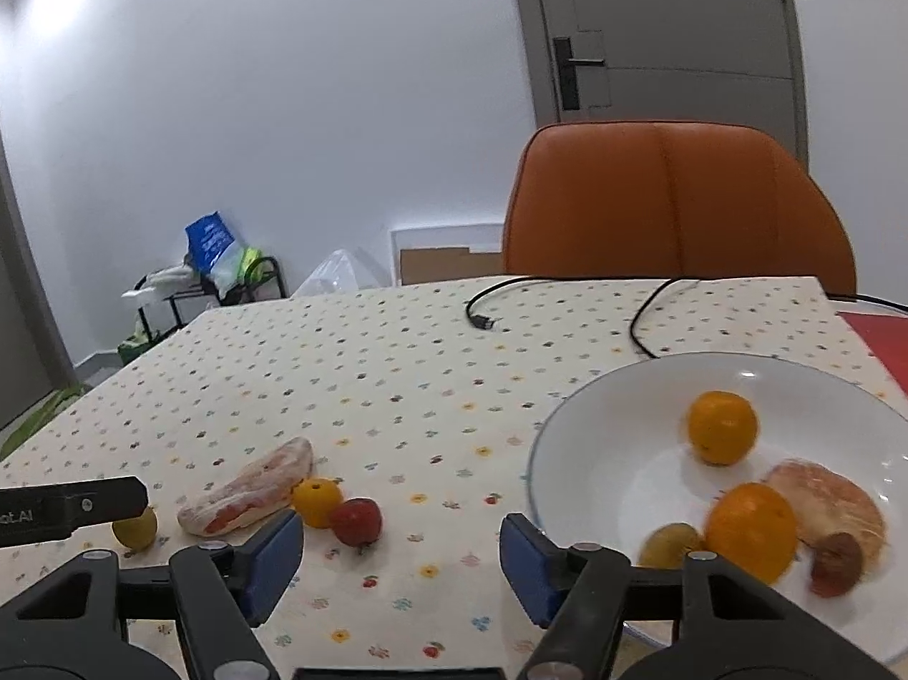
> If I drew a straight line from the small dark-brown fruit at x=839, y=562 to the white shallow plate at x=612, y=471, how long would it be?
I'd say 11.9 centimeters.
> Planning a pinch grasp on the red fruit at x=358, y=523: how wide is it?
Best guess: 2.4 centimeters.
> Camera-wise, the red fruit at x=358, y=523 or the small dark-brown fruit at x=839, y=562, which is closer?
The small dark-brown fruit, it seems.
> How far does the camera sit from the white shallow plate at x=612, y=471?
Approximately 24.0 centimeters.
